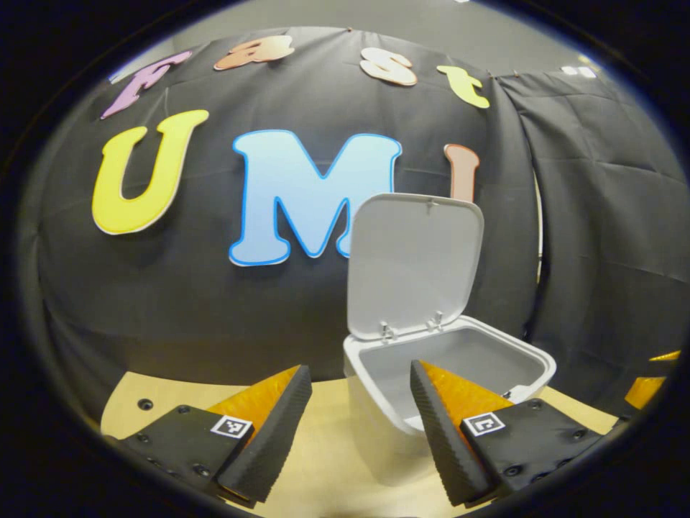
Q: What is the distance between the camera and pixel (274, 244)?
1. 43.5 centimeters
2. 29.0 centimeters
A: 1
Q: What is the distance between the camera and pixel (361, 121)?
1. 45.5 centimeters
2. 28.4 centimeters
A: 1
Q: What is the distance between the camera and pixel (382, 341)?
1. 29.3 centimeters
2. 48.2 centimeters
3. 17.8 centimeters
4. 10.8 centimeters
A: 1
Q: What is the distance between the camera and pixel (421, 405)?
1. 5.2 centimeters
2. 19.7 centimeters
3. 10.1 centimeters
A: 3
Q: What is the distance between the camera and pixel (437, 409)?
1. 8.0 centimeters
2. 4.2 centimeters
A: 1
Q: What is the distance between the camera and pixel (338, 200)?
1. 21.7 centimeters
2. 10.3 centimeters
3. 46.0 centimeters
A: 3
